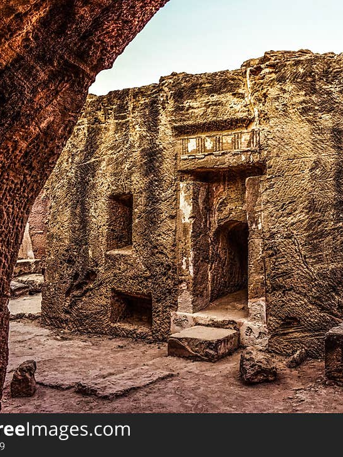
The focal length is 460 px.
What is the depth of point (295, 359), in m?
4.73
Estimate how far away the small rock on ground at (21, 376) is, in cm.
407.4
